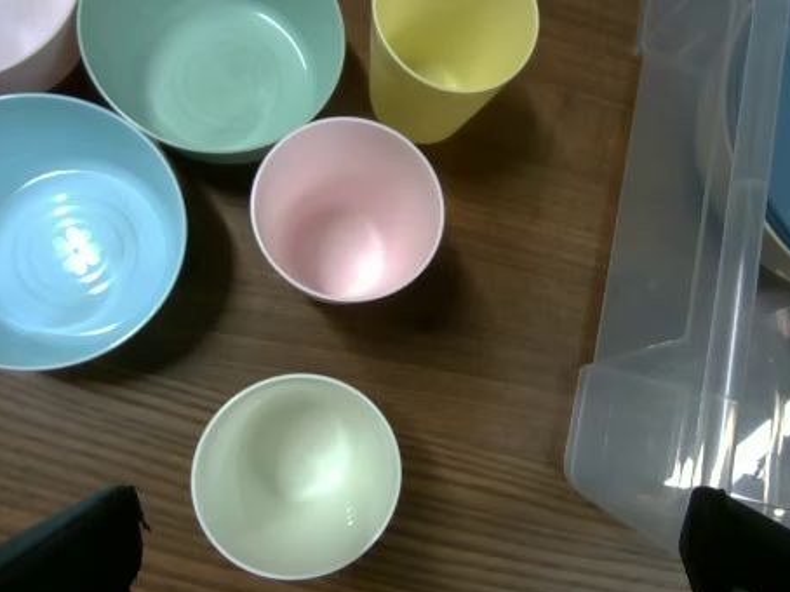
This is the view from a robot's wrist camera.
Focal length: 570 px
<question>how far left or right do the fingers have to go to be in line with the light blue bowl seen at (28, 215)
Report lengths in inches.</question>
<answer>left by 7.4</answer>
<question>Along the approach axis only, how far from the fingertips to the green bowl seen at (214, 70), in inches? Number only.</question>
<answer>10.2</answer>
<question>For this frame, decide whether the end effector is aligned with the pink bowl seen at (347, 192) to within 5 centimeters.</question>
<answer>yep</answer>
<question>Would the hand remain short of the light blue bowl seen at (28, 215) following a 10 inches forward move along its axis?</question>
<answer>nope</answer>
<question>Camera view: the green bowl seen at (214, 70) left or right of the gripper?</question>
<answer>left</answer>
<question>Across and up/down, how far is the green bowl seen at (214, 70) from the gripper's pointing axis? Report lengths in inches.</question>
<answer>left by 4.3 / up by 2.2</answer>
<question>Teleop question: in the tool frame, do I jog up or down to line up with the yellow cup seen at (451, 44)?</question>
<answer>up</answer>
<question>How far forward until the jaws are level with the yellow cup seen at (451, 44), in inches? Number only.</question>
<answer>10.9</answer>
